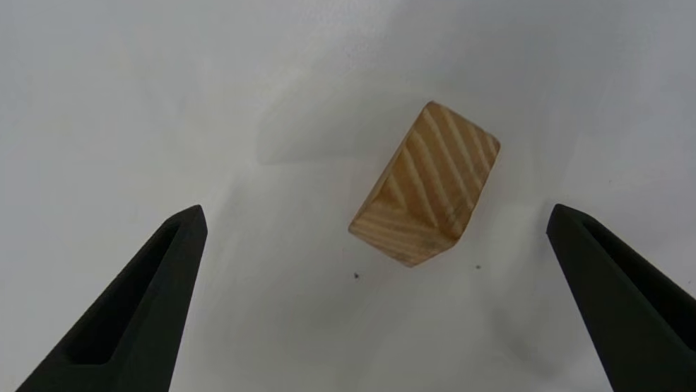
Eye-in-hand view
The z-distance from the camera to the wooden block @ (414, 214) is 119 millimeters.
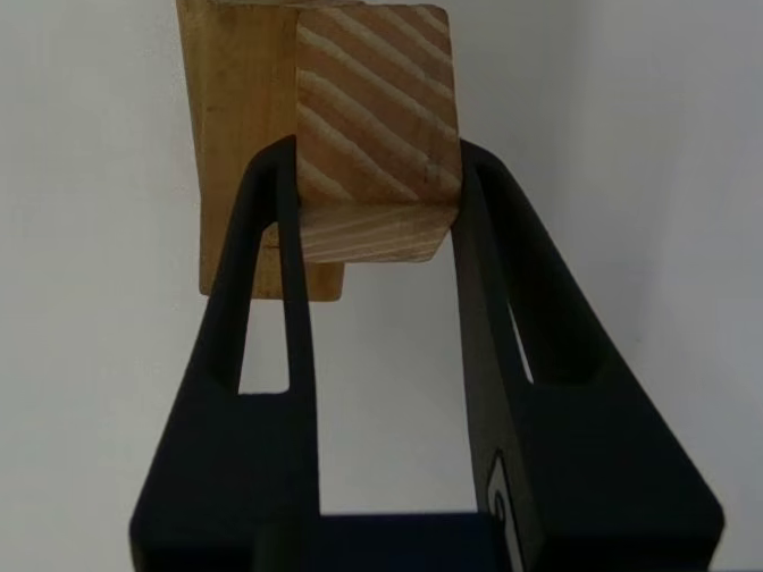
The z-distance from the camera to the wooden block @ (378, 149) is 114 millimeters.
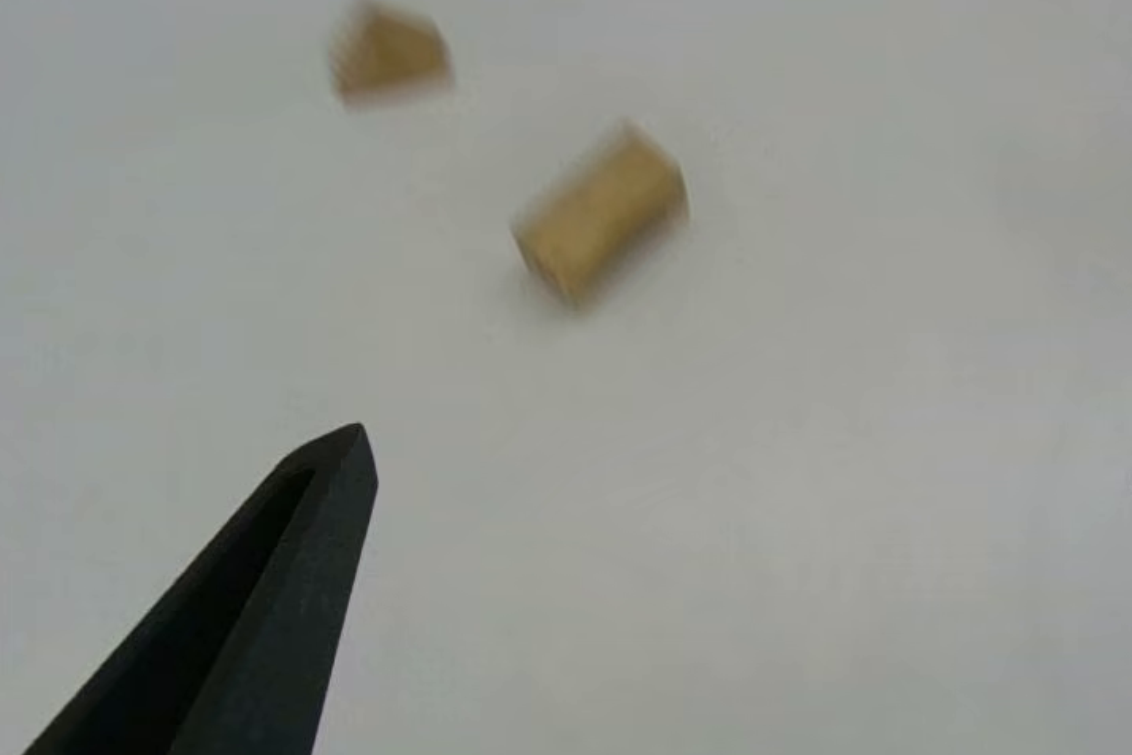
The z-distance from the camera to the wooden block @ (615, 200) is 368 millimeters.
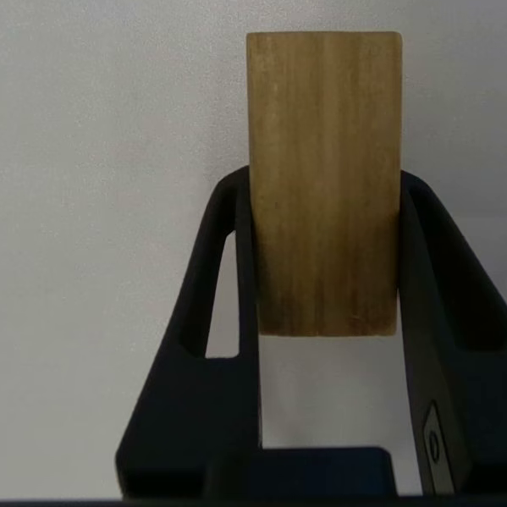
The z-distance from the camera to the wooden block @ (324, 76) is 98 millimeters.
